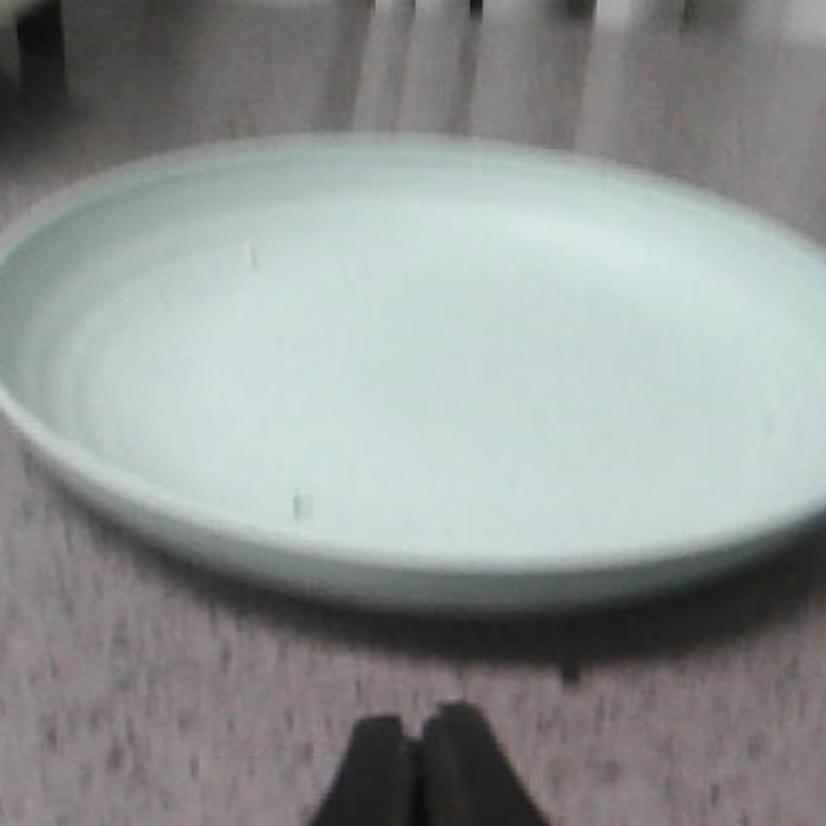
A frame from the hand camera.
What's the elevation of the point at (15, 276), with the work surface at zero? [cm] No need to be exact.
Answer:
~2 centimeters
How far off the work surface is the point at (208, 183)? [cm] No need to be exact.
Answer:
~2 centimeters
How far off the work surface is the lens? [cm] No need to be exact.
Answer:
~14 centimeters
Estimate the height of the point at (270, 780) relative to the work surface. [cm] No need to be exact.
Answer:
~0 centimeters
